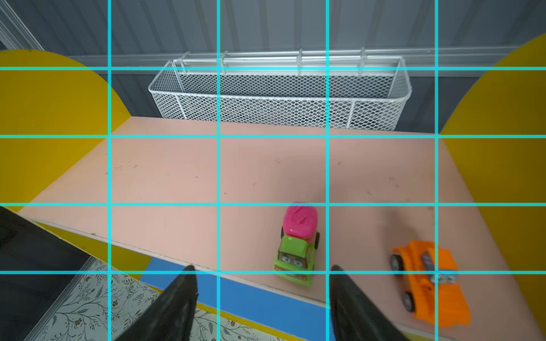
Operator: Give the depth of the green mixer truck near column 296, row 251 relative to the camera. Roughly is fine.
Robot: 0.13 m.
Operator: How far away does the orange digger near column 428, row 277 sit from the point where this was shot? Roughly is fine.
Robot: 0.12 m.
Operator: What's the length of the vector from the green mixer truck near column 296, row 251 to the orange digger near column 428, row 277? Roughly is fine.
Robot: 0.08 m.
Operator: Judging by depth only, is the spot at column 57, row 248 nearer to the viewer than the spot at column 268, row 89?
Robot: No.
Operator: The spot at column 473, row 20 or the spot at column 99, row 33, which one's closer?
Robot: The spot at column 473, row 20.
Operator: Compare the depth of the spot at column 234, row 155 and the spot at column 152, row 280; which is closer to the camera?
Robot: The spot at column 234, row 155.
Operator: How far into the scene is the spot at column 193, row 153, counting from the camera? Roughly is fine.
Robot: 0.27 m.
